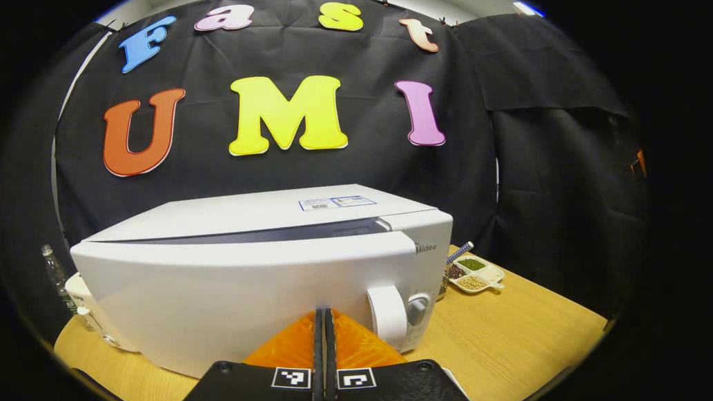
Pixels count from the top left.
[request] Is the camera closer to the spot at pixel (281, 337) than to the spot at pixel (460, 128)?
[reply] yes
[request] What distance is the door handle at pixel (388, 313) from the camera at in millimeters? A rough figure will do.
[reply] About 130 millimeters from the camera.
[request] How far does the camera sit from the microwave door at pixel (234, 295) in millimeters? A rough figure will do.
[reply] I'd say 119 millimeters.
